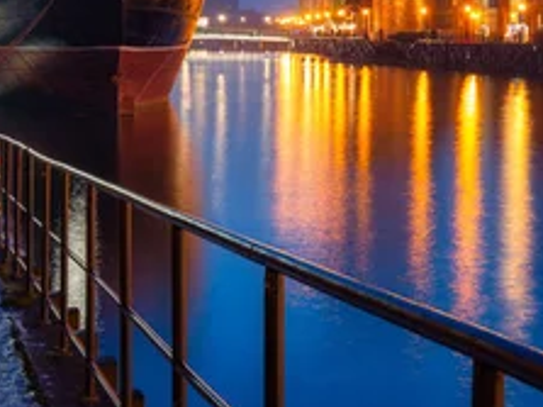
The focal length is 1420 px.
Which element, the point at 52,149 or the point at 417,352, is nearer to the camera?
the point at 417,352

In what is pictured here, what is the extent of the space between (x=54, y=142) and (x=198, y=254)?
16006 mm

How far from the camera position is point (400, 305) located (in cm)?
352

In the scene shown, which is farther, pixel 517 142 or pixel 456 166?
pixel 517 142

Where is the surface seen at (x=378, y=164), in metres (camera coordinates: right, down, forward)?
(2.51, -0.93, 33.71)

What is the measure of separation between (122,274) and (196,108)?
5022 cm

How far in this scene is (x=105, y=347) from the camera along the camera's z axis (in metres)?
13.2

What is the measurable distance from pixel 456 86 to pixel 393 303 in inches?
2882

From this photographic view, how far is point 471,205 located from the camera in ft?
85.0

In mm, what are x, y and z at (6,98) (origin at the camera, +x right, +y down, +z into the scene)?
(-9701, -3811, 51310)

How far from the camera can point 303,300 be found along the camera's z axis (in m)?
16.1

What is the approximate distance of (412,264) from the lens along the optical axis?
19489 mm

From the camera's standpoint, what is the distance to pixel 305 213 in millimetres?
25020

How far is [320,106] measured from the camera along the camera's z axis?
59551mm

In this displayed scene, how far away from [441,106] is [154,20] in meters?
15.3

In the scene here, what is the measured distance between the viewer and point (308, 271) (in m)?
4.18

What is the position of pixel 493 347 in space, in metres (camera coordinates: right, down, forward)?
(0.46, 0.30, 3.01)

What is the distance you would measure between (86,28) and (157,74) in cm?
466

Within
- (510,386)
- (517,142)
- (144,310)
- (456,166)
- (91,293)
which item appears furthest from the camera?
(517,142)

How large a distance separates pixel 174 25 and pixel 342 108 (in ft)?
35.7

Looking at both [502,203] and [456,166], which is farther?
[456,166]

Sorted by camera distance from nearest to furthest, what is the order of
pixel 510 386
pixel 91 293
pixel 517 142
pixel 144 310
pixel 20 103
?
pixel 91 293 < pixel 510 386 < pixel 144 310 < pixel 517 142 < pixel 20 103

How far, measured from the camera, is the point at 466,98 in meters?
62.8
